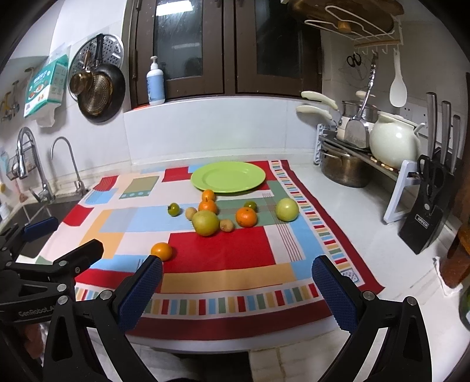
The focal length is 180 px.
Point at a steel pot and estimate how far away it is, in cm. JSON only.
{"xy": [341, 167], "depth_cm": 49.6}
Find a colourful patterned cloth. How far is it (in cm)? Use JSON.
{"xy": [240, 283], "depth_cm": 24.8}
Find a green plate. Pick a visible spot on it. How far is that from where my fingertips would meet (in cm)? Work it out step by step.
Where the fingertips would meet: at (239, 251), depth: about 12.9 cm
Green plate: at (221, 177), depth: about 55.2 cm
Forward = object depth - fingertip depth = 55.2 - 12.9 = 42.3 cm
Right of the fingertips: about -5.2 cm
Down from the fingertips: about -11.3 cm
Total distance = sqrt(forward^2 + right^2 + down^2) = sqrt(42.3^2 + (-5.2)^2 + (-11.3)^2) = 44.1 cm
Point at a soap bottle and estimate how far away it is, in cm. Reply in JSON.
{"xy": [155, 88], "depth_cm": 48.0}
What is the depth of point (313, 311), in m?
0.198
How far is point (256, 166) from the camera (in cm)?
58.1
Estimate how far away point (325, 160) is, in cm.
54.9
